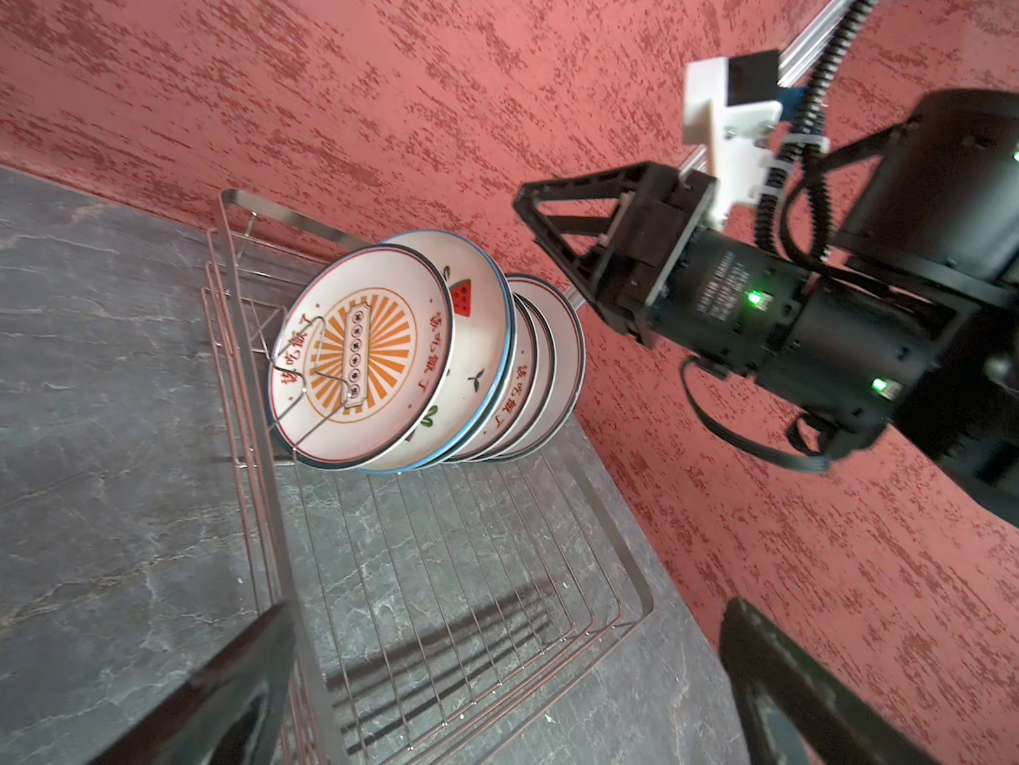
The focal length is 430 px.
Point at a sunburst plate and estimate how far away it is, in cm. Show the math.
Pixel: (358, 357)
Edge pixels: (288, 446), (433, 267)
Size in the image = √((433 − 288)² + (446 − 267)²) = 230 px
Real size ≈ 17.6 cm
Depth = focal length × real size / size in the image = 430 × 17.6 / 230 = 32.9 cm
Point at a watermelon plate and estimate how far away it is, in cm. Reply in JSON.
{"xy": [470, 345], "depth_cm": 35.1}
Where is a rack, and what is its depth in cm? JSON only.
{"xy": [463, 597], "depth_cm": 39.5}
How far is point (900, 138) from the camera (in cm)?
17.2
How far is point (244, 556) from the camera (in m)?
0.294
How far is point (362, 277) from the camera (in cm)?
37.5
